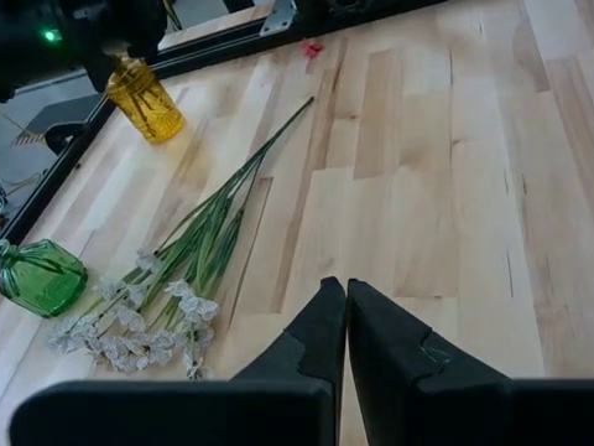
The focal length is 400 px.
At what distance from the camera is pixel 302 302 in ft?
1.028

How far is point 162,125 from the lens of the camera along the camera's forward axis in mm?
549

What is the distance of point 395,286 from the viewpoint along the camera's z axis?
0.292 m

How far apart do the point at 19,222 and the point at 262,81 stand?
380mm

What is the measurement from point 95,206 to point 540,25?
1.831 ft

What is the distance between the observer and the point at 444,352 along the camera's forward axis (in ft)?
0.214

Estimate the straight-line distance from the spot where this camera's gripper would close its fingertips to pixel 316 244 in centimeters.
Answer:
23.6

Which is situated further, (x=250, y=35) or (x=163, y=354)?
(x=250, y=35)

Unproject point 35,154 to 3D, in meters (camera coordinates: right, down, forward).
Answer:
(-1.879, -0.493, 2.916)

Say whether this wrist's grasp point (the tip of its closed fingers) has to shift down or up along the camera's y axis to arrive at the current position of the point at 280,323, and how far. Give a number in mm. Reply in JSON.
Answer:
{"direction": "down", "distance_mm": 58}

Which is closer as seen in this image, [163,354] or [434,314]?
[434,314]

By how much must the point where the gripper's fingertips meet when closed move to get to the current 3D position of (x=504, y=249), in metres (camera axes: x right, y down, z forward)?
(0.132, -0.001, 0.167)

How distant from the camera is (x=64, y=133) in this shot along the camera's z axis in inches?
25.39

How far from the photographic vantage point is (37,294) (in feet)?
1.298

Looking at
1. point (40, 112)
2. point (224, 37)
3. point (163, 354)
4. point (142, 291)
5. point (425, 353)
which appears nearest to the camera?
point (425, 353)

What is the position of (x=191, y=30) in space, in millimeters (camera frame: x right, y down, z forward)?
(-201, -365, 766)

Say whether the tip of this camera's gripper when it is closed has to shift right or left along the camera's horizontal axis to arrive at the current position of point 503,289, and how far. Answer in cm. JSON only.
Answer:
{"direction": "right", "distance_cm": 12.3}

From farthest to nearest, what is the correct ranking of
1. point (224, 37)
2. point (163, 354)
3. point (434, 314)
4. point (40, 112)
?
point (40, 112) → point (224, 37) → point (163, 354) → point (434, 314)

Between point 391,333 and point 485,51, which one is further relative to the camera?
point 485,51

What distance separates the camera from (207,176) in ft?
1.533

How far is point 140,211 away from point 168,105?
166 millimetres

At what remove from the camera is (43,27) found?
0.936 ft

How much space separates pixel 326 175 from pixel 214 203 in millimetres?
117

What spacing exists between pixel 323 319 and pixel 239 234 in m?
0.315

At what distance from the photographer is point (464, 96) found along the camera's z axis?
0.388 metres

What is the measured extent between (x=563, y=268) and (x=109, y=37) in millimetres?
375

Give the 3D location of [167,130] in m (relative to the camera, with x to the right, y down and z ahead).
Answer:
(-0.177, -0.126, 0.554)
